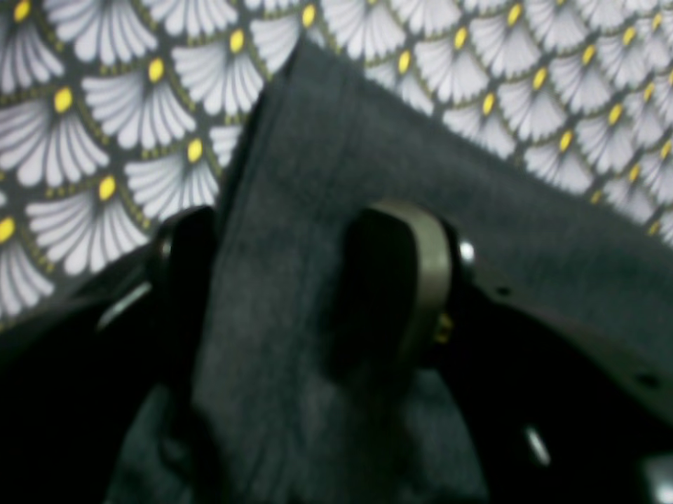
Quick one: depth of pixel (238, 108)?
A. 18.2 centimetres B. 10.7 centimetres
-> B
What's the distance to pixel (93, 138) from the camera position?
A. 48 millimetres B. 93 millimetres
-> B
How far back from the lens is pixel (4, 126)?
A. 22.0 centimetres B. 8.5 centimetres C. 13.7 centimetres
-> B
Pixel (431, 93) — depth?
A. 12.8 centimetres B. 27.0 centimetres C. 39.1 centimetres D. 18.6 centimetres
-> A
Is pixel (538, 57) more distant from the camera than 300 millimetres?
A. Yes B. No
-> B
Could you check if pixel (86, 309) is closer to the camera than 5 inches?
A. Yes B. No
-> A
